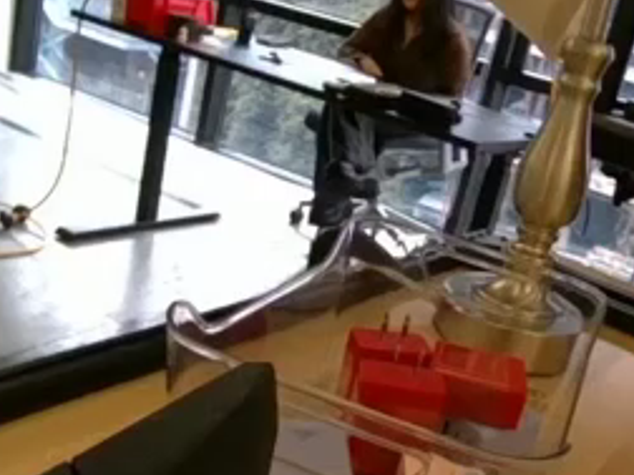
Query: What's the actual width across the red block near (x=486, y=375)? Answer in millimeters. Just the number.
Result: 47
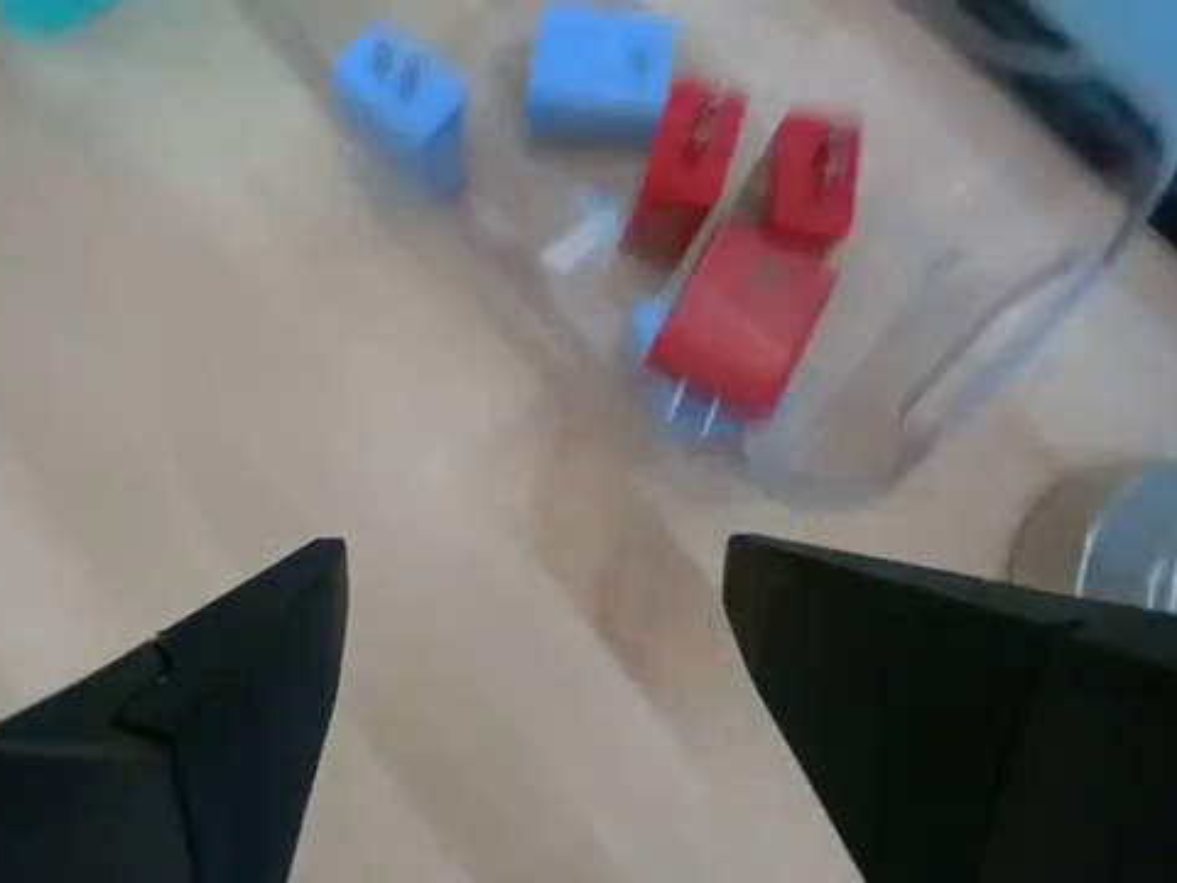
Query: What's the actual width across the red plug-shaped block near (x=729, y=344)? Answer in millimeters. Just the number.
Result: 44
